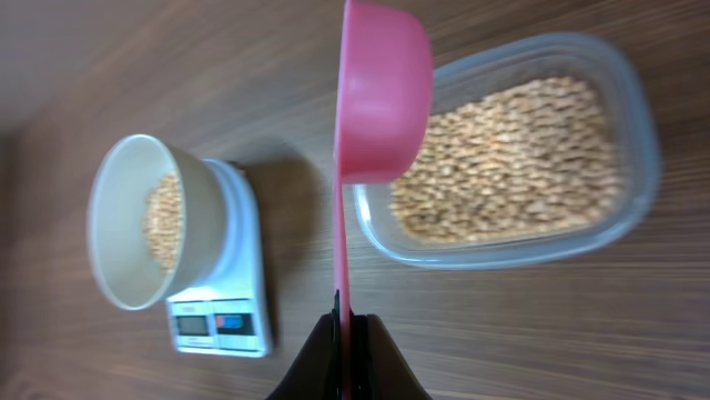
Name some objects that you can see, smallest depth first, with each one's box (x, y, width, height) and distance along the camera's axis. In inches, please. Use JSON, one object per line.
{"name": "clear plastic container", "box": [354, 32, 306, 237], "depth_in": 7.1}
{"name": "white digital kitchen scale", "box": [166, 160, 107, 198], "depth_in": 15.1}
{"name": "white bowl", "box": [88, 134, 137, 176], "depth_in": 15.1}

